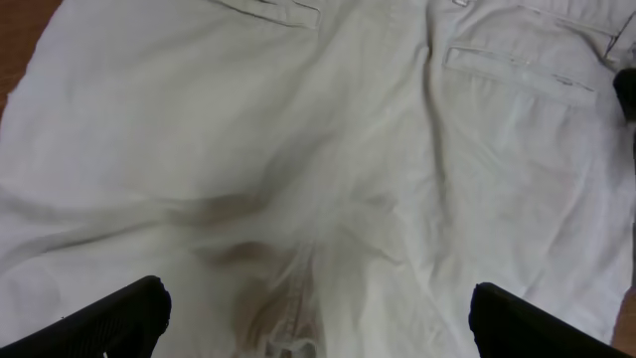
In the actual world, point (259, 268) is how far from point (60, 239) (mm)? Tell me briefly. 178 mm or so.
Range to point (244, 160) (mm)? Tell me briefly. Roughly 283 mm from the viewpoint.
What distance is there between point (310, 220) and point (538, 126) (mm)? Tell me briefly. Estimated: 222 mm.
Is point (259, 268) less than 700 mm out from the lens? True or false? true
